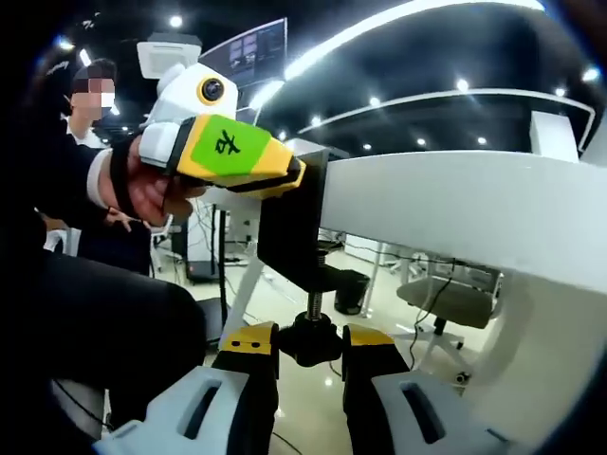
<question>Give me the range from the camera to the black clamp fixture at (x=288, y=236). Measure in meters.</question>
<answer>0.083m.</answer>
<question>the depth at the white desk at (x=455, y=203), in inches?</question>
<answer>1.4in.</answer>
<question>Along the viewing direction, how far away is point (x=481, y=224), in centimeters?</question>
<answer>3.1cm.</answer>
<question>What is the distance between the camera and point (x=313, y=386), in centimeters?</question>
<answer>64.8cm.</answer>
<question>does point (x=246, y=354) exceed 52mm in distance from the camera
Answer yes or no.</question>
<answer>Yes.</answer>
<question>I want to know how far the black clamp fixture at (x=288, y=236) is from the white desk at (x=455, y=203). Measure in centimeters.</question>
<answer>6.4cm.</answer>
